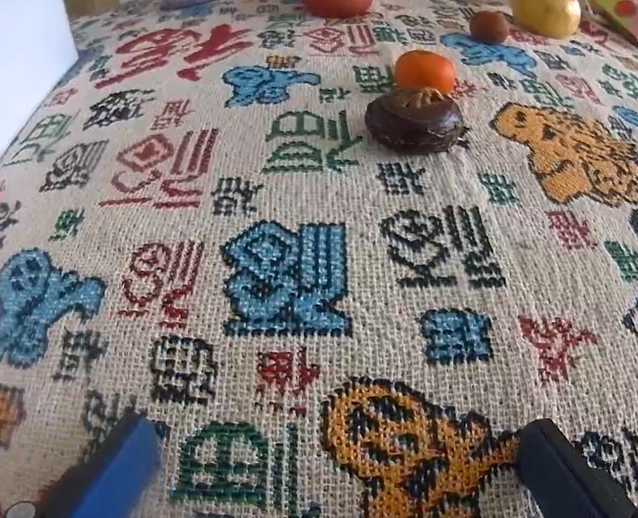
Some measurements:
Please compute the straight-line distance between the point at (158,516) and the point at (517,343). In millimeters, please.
115
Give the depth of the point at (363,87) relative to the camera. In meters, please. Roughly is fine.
0.24
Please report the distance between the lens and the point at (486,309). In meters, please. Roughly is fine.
0.13
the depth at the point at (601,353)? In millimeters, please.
119
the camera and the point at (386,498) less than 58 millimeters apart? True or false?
False
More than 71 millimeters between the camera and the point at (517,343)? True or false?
True
